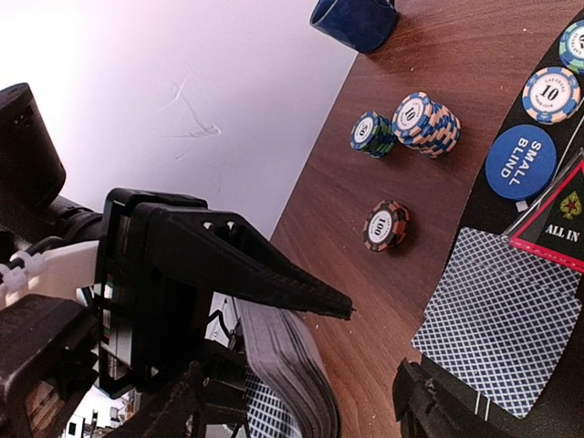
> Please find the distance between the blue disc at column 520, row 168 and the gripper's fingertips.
~16.1 cm.
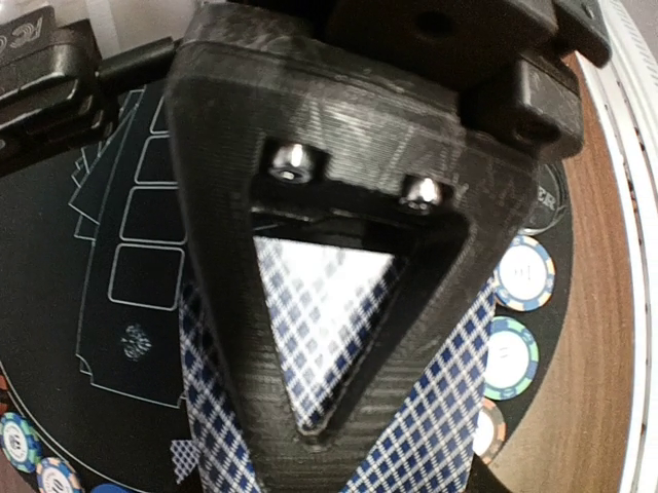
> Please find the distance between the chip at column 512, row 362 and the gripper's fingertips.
~10.2 cm.
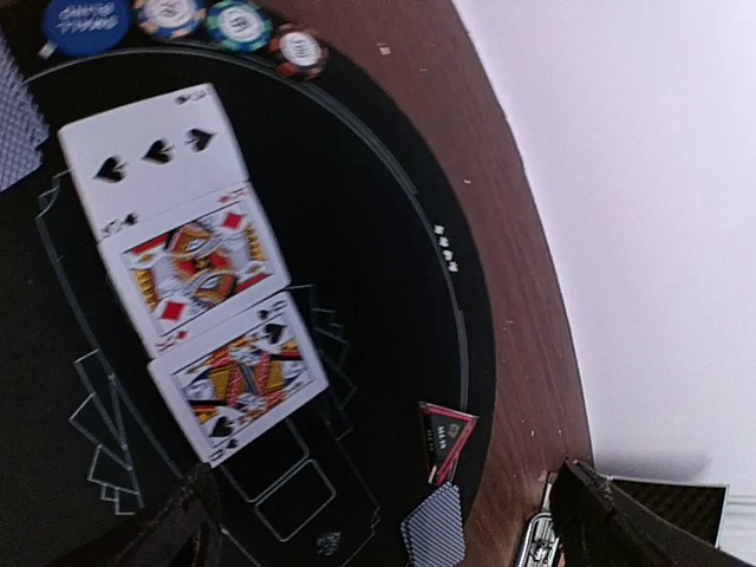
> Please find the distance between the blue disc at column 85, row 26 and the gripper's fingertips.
~24.2 cm.
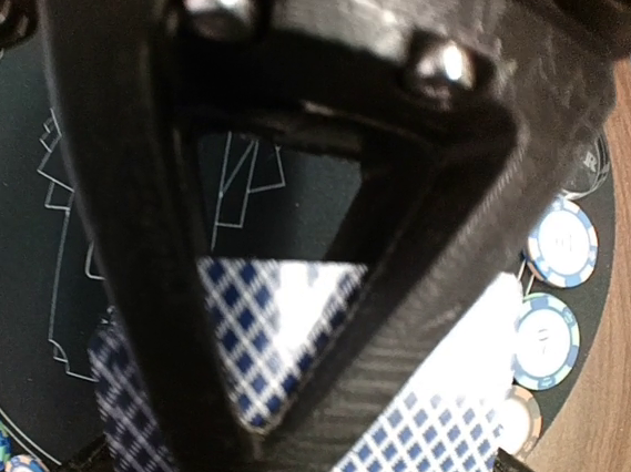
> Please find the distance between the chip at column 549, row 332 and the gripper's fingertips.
~11.7 cm.
